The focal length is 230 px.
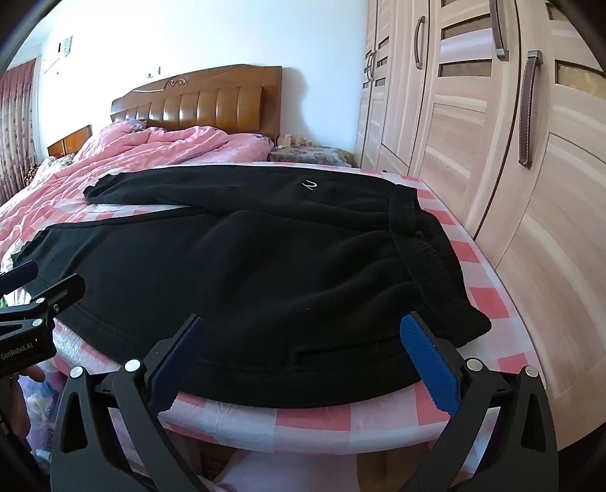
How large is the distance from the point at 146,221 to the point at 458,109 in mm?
669

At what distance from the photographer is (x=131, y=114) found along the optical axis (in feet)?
4.852

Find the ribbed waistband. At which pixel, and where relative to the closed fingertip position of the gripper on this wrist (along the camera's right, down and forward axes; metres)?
[428,242], offset (0.174, -0.049, 0.167)

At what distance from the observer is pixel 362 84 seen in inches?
54.77

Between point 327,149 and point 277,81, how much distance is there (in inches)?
26.49

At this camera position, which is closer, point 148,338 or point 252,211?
point 148,338

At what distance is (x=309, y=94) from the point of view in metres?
1.529

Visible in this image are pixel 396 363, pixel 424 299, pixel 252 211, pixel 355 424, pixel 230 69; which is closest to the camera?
pixel 355 424

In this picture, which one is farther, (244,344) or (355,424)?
(244,344)

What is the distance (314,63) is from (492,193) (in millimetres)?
1740

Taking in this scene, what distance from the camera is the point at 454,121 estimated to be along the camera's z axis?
1.259 ft

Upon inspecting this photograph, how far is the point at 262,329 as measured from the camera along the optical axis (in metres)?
0.201

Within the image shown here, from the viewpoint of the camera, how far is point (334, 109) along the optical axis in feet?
5.211

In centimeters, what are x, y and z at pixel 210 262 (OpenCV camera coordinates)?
(-11.3, 1.4, 26.9)

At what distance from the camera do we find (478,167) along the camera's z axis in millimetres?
323

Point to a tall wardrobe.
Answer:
[492,133]

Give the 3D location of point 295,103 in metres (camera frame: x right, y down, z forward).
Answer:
(-0.061, -1.166, 1.586)

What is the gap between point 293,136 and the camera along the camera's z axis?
1741mm

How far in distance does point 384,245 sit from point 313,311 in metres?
0.137
